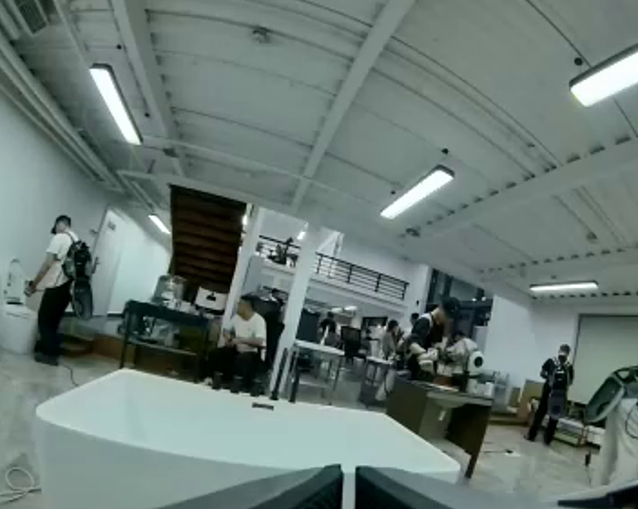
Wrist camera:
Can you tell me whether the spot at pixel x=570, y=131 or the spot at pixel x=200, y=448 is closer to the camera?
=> spot at pixel x=200, y=448
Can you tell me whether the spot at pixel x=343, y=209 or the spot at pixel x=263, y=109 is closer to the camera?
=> spot at pixel x=263, y=109
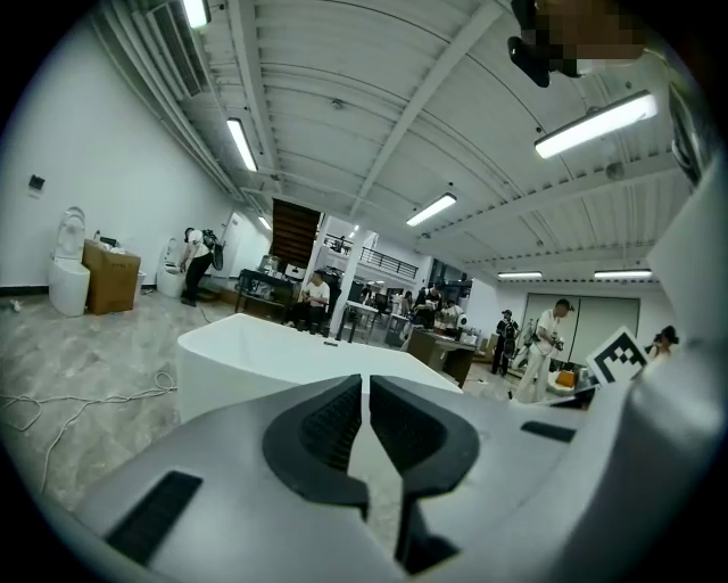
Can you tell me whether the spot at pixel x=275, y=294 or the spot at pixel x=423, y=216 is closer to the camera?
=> spot at pixel x=423, y=216
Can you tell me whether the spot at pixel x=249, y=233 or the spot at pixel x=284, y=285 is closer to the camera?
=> spot at pixel x=284, y=285
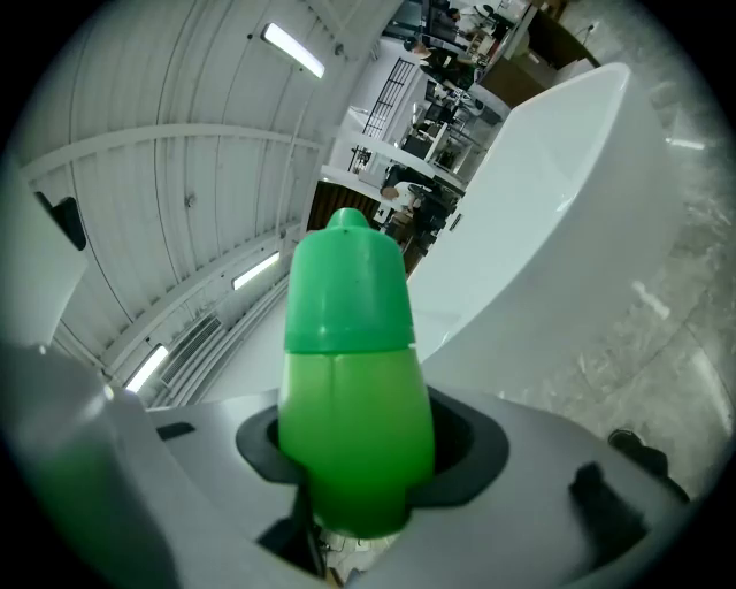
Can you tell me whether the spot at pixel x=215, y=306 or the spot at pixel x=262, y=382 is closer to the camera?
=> spot at pixel x=215, y=306
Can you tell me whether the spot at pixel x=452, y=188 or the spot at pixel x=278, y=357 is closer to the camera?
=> spot at pixel x=452, y=188
